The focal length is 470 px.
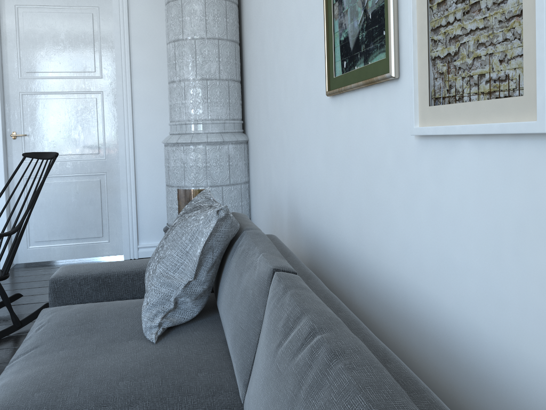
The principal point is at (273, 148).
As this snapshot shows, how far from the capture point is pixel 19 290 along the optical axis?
3388 mm

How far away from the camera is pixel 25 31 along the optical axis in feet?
13.1

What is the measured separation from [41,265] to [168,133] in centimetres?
157

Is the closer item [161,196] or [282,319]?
[282,319]

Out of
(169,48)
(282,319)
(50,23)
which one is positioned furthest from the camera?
(50,23)

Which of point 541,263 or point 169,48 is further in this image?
point 169,48

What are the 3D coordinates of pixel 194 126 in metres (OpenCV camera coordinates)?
(-0.61, -0.18, 3.64)

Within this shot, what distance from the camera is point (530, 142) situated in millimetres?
797

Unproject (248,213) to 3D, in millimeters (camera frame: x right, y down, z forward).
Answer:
(-203, 530, 3845)

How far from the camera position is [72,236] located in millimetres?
4123

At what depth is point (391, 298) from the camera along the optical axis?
4.42 ft

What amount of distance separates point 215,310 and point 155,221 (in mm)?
2470

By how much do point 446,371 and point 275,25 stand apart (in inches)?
81.3

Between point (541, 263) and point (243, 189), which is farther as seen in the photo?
point (243, 189)

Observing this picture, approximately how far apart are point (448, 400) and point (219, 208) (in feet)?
2.97

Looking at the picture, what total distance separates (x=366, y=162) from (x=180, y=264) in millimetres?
756

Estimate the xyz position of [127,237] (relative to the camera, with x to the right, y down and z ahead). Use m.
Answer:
(-1.28, 0.78, 4.14)

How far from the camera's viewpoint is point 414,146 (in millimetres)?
1187

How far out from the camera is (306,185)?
2.18 metres

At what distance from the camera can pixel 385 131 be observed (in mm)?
1343

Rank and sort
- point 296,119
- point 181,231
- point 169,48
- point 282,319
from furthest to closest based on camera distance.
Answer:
point 169,48 → point 296,119 → point 181,231 → point 282,319

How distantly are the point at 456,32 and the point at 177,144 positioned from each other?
289cm

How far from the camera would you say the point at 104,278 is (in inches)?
81.8
